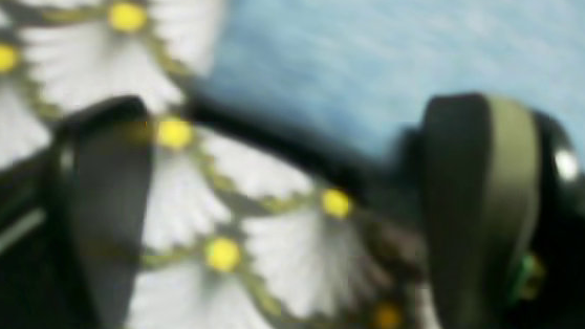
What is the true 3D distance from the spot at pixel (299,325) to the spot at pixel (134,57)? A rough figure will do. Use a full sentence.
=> Measured in 3D, the distance from the spot at pixel (299,325) to the spot at pixel (134,57) is 7cm.
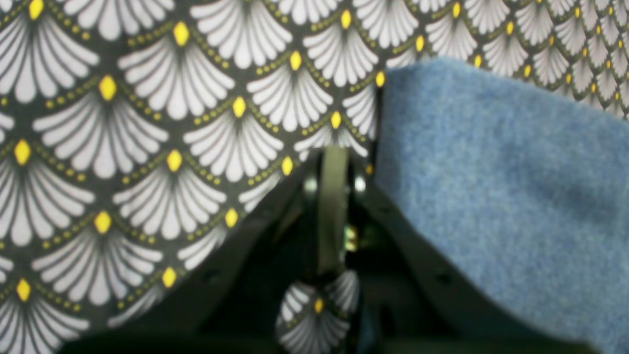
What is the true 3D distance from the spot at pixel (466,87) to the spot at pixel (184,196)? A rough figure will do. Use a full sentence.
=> Measured in 3D, the distance from the spot at pixel (466,87) to the spot at pixel (184,196) is 12cm.
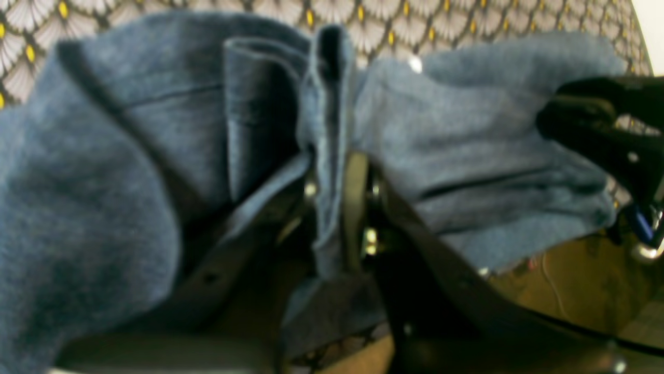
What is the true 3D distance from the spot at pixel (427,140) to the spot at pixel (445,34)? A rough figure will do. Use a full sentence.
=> Measured in 3D, the distance from the spot at pixel (427,140) to the spot at pixel (445,34) is 10cm.
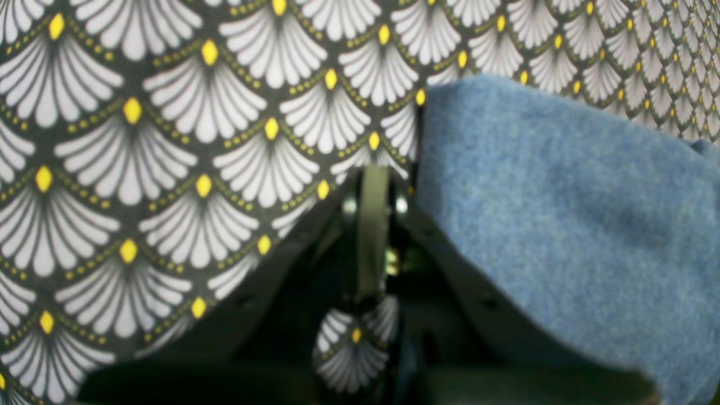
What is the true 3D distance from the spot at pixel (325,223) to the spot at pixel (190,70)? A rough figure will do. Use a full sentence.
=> Measured in 3D, the distance from the spot at pixel (325,223) to the spot at pixel (190,70) is 6cm.
